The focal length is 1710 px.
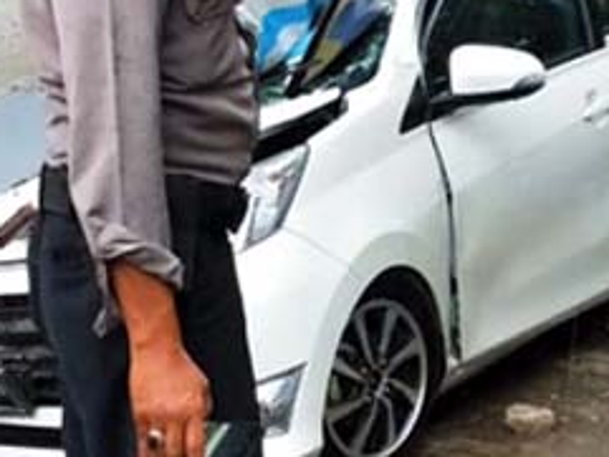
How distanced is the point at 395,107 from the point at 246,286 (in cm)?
85

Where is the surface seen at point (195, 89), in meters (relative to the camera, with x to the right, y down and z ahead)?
(-0.17, -0.22, 2.68)

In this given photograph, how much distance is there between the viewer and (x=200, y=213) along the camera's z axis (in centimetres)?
272

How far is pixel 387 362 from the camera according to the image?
16.4ft

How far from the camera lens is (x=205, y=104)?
2.69 metres

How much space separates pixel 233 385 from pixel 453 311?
8.19ft

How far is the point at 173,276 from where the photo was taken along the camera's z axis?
8.49 ft

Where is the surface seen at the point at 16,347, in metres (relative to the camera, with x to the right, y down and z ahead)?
(-0.78, 0.32, 4.68)

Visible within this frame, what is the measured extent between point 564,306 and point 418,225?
933 mm

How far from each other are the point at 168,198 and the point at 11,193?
8.68 feet

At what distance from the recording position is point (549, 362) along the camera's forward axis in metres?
6.05

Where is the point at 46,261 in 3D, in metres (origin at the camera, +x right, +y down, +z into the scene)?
(-0.42, 0.05, 2.80)

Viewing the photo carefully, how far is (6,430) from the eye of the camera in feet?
15.7

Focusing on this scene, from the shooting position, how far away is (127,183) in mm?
2535

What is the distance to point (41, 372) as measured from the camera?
468 centimetres

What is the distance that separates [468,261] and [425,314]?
241 mm

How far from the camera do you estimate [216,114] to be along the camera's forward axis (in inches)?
106

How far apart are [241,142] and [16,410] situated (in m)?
2.18
